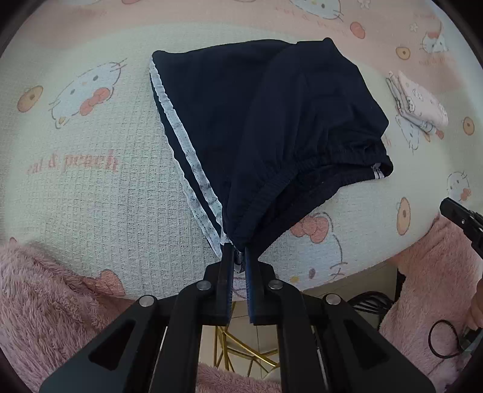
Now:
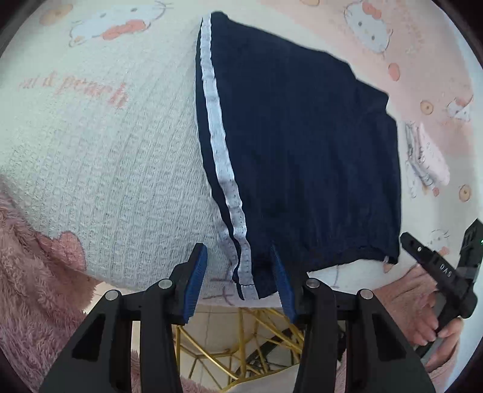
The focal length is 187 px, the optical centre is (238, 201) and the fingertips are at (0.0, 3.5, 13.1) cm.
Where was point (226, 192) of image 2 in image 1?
[205, 193]
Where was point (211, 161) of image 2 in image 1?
[191, 173]
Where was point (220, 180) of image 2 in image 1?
[200, 185]
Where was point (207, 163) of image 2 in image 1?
[188, 175]
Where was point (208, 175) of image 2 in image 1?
[191, 183]
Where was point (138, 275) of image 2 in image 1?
[163, 288]
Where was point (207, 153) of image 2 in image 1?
[186, 168]
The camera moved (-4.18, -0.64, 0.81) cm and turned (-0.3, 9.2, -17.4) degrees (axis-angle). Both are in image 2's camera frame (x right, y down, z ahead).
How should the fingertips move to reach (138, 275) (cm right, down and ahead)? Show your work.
In image 1: (163, 288)
Lens distortion: too large to triangulate
Depth ~ 11.5 cm
Right of the camera ~ -7.4 cm
Down from the camera ~ 5.5 cm
Offset = (right, down, depth) - fingertips = (-7.4, 5.5, 11.5) - (0.0, 3.5, 13.1) = (-7.4, 2.0, -1.6) cm
Between the fingers? no
